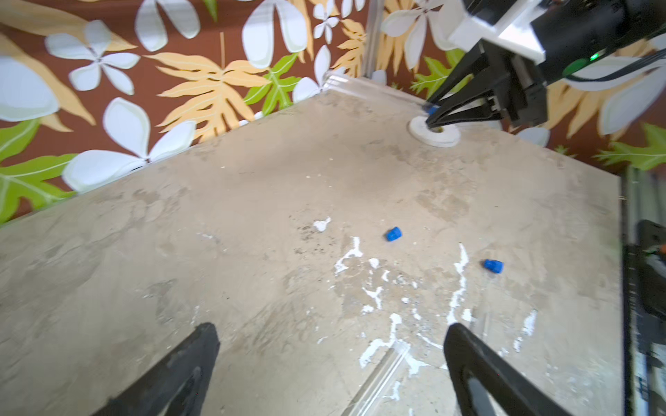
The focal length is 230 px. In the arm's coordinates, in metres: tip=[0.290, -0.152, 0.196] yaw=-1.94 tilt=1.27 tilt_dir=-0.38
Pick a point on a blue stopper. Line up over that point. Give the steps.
Blue stopper: at (493, 265)
Going straight down, the gripper lands at: (325, 408)
Offset right in the picture ~ 0.234 m
Offset up in the picture ~ 0.146 m
Picture right, in the arm's axes = (cos(yaw), sin(yaw)) = (cos(-1.94), sin(-1.94)) = (-0.361, -0.933)
Picture up, in the arm's axes = (-sin(yaw), cos(yaw)) = (0.933, -0.361)
Move = offset right * picture right + offset up * picture up = 0.234 * (-0.361, -0.933) + 0.146 * (0.933, -0.361) = (0.052, -0.271) m
Goal = tip + move = (0.290, -0.152) + (0.052, -0.271) = (0.342, -0.423) m
Distance to move = sqrt(0.052**2 + (-0.271)**2) = 0.276 m
Lined up before moving (within 0.02 m)? 0.276 >= 0.02, so no
